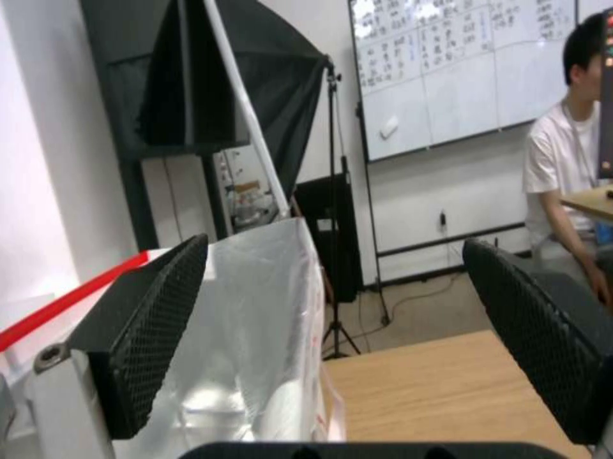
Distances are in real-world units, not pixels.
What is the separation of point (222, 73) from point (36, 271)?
2.556ft

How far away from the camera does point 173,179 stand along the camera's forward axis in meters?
0.998

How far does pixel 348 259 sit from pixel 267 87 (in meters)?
1.734

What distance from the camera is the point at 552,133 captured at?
4.520 feet

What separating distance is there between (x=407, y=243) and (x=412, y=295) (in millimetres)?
347

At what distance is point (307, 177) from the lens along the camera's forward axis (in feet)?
8.392

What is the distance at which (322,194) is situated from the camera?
8.440 feet

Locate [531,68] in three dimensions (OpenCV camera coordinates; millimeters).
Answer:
(1524, -832, 2089)

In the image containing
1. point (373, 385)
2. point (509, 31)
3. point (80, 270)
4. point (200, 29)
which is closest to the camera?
point (373, 385)

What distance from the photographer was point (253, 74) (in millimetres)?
1089

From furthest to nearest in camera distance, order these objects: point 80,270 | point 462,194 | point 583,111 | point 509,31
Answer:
point 462,194, point 509,31, point 583,111, point 80,270

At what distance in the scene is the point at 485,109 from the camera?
2149 millimetres

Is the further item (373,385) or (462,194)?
(462,194)

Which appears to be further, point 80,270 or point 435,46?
point 435,46

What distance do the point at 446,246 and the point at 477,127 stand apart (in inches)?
32.37

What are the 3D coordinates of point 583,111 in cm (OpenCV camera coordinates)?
(119.8, -39.0, 133.3)

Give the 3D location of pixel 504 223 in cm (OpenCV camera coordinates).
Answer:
(167.2, -4.8, 262.7)

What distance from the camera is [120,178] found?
825mm

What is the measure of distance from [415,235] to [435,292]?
39.5 cm

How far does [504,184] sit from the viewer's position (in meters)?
2.576

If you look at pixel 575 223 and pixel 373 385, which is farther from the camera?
pixel 575 223

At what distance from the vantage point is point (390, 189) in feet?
8.652

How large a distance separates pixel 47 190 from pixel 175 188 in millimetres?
386
